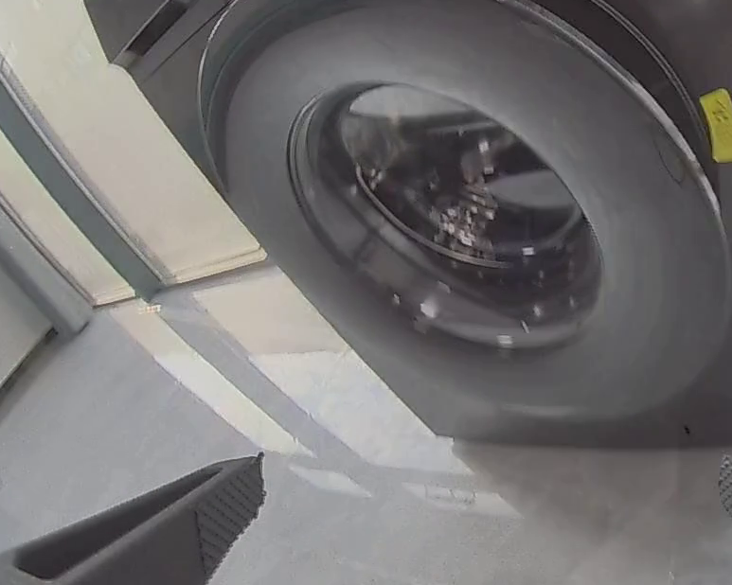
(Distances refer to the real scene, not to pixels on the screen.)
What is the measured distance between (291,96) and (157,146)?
169.4cm

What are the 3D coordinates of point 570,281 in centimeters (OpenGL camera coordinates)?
(19.8, 0.7, -45.4)

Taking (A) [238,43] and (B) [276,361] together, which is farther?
(B) [276,361]

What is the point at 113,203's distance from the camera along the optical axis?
2377 millimetres

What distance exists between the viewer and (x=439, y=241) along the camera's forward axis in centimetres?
53.6

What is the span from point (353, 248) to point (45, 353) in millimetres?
3762

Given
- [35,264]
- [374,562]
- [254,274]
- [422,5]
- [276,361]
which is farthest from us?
[35,264]

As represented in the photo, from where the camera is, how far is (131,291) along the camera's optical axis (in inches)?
113.50

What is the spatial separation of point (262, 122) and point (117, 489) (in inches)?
56.28

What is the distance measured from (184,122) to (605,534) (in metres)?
0.719

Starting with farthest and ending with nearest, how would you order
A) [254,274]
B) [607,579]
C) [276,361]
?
[254,274], [276,361], [607,579]

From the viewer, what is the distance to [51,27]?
1.675m

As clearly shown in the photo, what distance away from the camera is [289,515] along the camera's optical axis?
3.159 feet

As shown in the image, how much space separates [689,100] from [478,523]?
2.155ft

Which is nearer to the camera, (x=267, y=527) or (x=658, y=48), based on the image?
(x=658, y=48)

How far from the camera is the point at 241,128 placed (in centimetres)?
48.6

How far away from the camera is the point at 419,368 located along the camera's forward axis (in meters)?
0.644

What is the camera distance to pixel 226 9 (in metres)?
0.380

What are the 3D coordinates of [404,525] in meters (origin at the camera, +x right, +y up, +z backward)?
(0.051, -0.385, -0.788)

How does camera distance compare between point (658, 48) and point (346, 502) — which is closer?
point (658, 48)

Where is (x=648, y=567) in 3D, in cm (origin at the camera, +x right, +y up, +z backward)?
(32.2, -35.3, -50.6)

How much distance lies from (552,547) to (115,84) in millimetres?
2001

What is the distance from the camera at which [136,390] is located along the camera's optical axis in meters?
1.923
